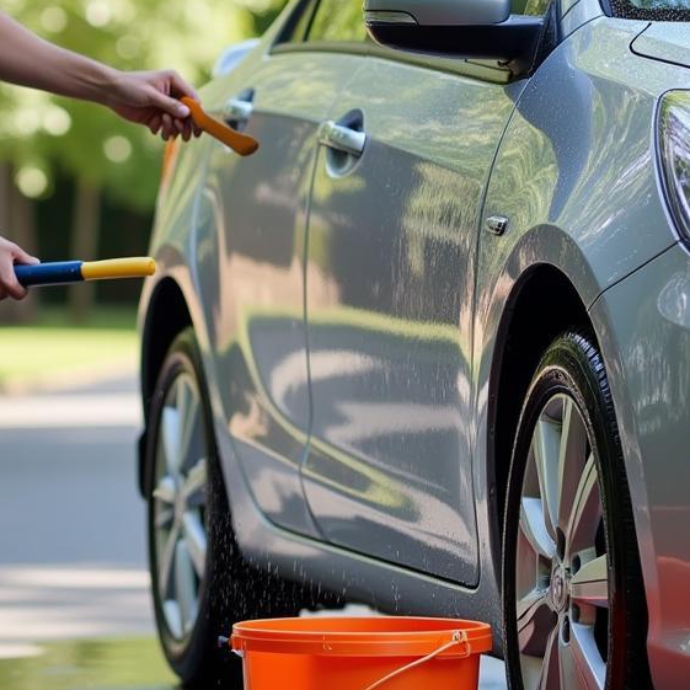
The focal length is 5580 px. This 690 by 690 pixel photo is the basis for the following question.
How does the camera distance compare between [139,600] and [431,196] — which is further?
[139,600]

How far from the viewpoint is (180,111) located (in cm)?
1137

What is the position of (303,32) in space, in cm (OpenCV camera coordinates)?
(-9, -68, 1219)

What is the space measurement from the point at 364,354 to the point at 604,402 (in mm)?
2132

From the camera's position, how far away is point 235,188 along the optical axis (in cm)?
1186

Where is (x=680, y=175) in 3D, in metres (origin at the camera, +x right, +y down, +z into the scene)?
(0.46, -0.23, 7.59)

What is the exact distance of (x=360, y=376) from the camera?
1003 centimetres

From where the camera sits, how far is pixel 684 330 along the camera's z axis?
7380mm

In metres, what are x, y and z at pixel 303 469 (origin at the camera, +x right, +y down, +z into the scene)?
(-0.08, 0.24, 10.78)

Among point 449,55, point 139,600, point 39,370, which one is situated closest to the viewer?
point 449,55

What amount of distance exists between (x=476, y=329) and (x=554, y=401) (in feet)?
1.83

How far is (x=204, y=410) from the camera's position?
12.3m

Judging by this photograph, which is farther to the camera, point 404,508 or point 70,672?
point 70,672

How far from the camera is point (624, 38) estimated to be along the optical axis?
8483mm

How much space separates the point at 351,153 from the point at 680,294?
2937 millimetres

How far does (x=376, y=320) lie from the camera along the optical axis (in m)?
9.83

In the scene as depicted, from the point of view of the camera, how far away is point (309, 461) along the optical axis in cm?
1069

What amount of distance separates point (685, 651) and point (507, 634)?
1.45m

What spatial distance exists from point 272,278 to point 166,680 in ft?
7.53

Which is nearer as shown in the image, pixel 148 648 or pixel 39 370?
pixel 148 648

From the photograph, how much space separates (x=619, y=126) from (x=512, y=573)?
1001 millimetres

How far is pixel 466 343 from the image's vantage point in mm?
9019

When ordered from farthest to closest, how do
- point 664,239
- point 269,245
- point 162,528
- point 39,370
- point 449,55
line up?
point 39,370 > point 162,528 > point 269,245 > point 449,55 > point 664,239
